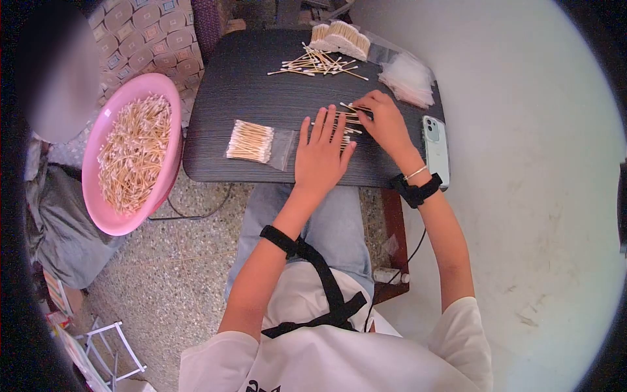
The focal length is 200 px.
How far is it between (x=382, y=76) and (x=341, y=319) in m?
0.514

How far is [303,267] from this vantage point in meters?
0.392

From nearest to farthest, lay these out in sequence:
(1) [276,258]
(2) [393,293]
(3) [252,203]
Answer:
(1) [276,258] → (3) [252,203] → (2) [393,293]

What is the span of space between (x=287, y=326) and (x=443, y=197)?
1.175 ft

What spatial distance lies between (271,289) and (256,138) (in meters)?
0.247

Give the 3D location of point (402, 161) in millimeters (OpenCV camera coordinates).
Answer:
(121, -75, 306)

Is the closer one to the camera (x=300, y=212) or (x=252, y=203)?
(x=300, y=212)

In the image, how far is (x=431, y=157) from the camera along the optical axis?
396 mm

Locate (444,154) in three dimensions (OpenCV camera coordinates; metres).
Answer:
(0.274, -0.126, 0.406)

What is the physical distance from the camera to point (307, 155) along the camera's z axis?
0.323 metres

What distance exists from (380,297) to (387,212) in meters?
0.378

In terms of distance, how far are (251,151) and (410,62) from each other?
0.444 meters

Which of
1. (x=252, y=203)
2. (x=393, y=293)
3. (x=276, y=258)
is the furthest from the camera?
(x=393, y=293)

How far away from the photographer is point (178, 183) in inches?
27.68

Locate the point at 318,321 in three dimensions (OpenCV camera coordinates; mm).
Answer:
(-19, 210, 326)

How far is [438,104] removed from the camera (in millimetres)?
417

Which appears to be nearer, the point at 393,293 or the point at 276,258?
the point at 276,258

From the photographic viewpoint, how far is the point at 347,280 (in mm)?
399

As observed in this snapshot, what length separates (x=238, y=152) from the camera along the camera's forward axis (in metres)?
0.301

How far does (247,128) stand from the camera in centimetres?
30.4

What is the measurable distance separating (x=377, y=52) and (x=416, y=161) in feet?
1.041

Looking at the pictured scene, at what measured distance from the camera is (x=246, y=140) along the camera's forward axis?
0.302 metres
